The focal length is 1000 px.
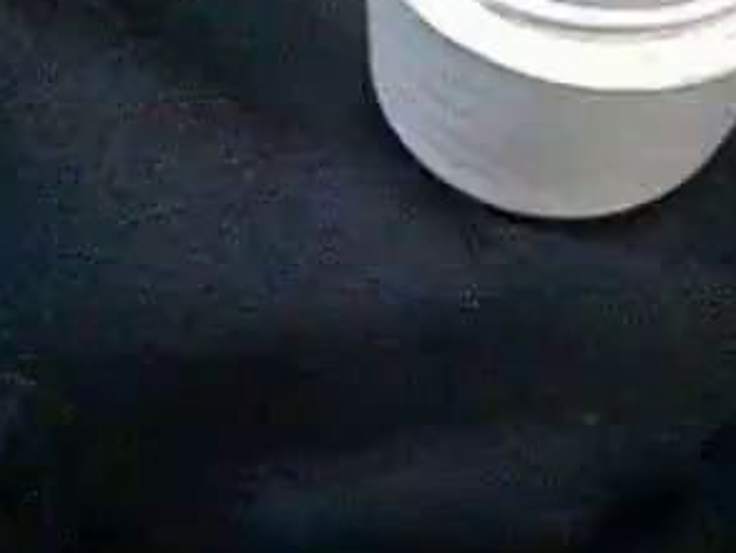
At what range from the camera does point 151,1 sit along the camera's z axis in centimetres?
16.4

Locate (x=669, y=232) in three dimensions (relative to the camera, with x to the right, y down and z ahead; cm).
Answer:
(4.5, -0.6, 14.9)

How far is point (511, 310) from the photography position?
14.3cm

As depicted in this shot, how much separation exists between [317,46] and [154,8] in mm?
28

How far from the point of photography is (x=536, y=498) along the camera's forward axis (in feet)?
0.43

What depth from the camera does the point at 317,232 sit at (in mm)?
148

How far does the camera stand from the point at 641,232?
0.15 meters

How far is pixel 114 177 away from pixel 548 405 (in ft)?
0.24

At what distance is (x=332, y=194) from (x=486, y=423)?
4.1 cm

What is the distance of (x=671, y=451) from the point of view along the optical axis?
135mm

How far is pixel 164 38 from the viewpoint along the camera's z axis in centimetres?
16.1

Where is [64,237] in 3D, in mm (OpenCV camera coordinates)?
(-45, -6, 147)

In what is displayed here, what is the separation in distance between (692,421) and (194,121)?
0.282 ft

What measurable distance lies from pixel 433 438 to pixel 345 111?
5.3cm

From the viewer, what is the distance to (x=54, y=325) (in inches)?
5.55

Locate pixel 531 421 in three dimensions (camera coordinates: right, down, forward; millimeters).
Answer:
(23, 20, 136)

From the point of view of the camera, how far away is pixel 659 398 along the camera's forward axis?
0.454ft
